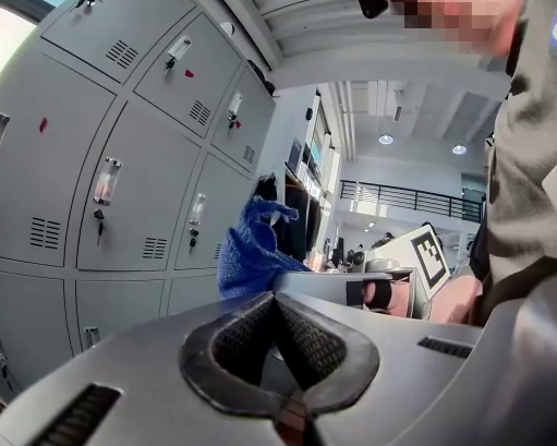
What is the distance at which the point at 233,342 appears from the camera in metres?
0.071

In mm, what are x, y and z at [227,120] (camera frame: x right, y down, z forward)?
(-191, -385, 538)

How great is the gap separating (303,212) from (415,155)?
5.999m

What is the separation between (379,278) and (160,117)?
558 mm

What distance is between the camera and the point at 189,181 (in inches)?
18.43

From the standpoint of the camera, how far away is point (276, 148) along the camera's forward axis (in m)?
1.671

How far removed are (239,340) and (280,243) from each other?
1318mm

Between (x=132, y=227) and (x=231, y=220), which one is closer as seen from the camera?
(x=132, y=227)

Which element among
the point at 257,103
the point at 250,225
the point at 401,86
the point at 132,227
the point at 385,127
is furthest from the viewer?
the point at 385,127

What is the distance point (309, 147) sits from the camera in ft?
10.170

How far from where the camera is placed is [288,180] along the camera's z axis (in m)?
1.496

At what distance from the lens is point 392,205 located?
4857 mm

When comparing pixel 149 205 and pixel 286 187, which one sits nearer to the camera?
pixel 149 205

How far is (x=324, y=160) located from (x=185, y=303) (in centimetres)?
510.6

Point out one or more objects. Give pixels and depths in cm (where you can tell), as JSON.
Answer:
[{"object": "cloth", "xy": [249, 246], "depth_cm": 11.3}, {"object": "lockers", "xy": [53, 189]}]

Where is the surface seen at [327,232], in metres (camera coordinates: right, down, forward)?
(1.480, 0.303, 4.900)

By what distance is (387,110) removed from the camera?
372.6 centimetres

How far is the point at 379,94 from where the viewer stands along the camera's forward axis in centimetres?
336.0
